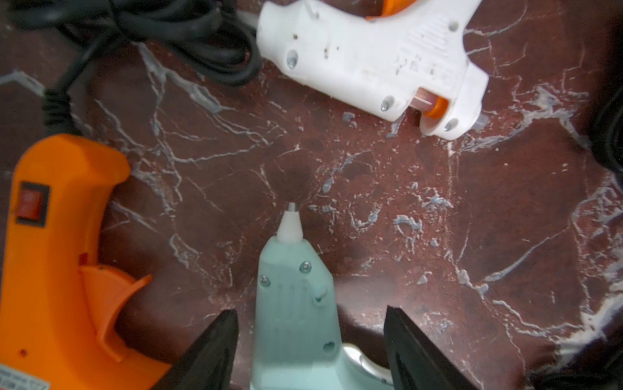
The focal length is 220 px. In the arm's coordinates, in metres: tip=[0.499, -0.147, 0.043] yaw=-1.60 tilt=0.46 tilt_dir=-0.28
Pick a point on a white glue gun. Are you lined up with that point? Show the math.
White glue gun: pixel (390, 62)
Going straight down, the gripper lands at: (311, 317)
Error right in the image ≈ 0.033 m
Error up in the image ≈ 0.101 m
Image right, in the arm's axes = (cos(yaw), sin(yaw)) = (cos(-1.60), sin(-1.60)) = (-0.029, -1.000)
Image up, in the arm's axes = (-sin(yaw), cos(yaw)) = (1.000, -0.029)
Move = error right × image right + error up × image up = 0.033 × (-0.029, -1.000) + 0.101 × (1.000, -0.029) = (0.100, -0.036) m
Target = tip + move = (0.499, -0.147) + (0.100, -0.036) = (0.599, -0.183) m
Distance to move = √(0.100² + (-0.036)²) = 0.106 m
Lined up (within 0.02 m)? 0.106 ≥ 0.02, so no
